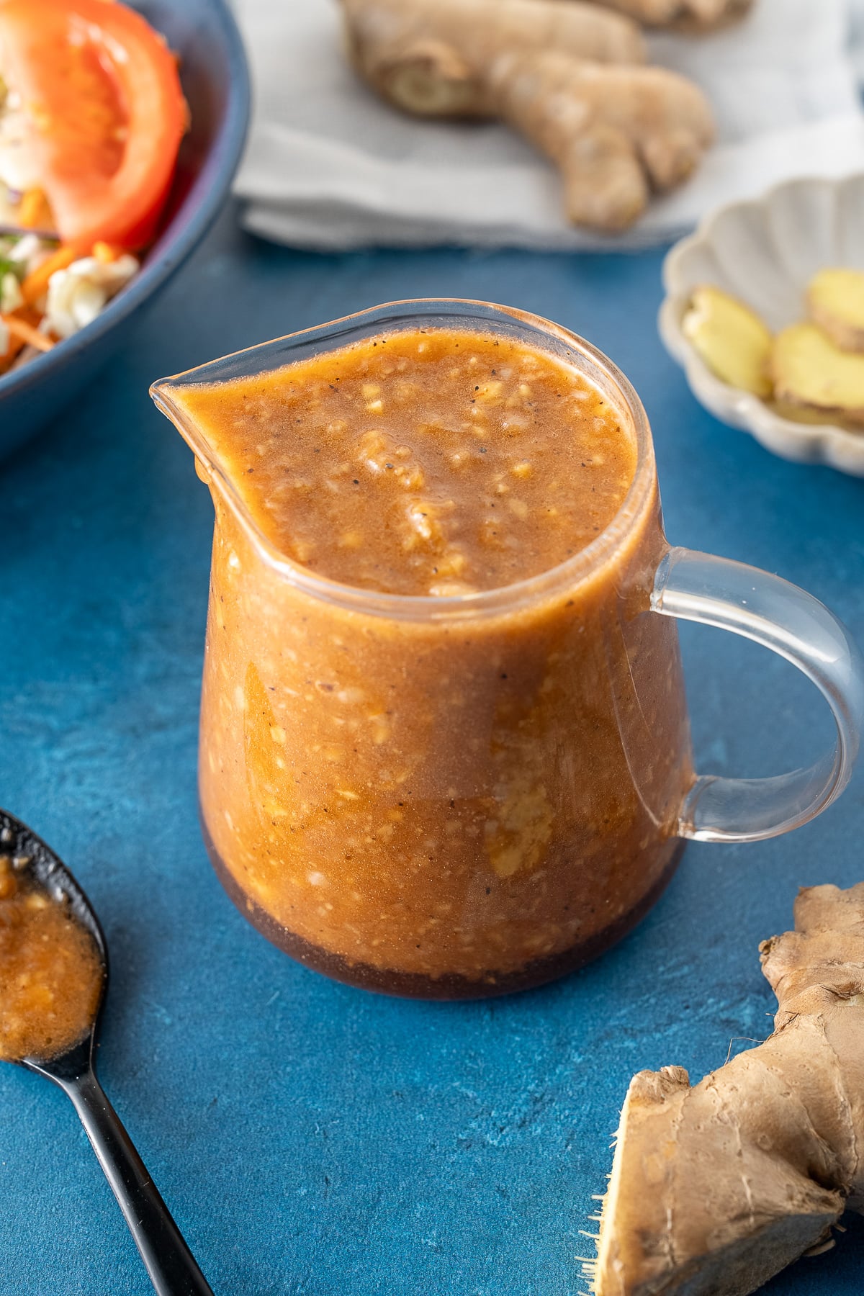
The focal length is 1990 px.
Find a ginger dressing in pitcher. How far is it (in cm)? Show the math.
Location: (435, 657)
Opposite edges: (389, 330), (477, 994)
Span in the image = sqrt((477 - 389)**2 + (994 - 330)**2) = 670 px
True span ~ 9.7 cm
Depth = focal length * true span / span in the image = 1990 * 9.7 / 670 = 28.8 cm
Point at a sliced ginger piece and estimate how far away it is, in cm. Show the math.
Location: (729, 340)
Opposite edges: (695, 291), (770, 394)
Span in the image = sqrt((770 - 695)**2 + (394 - 291)**2) = 127 px
True span ~ 2.6 cm
Depth = focal length * true span / span in the image = 1990 * 2.6 / 127 = 40.7 cm
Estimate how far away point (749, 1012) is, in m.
0.317
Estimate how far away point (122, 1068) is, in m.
0.313
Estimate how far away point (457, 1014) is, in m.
0.317
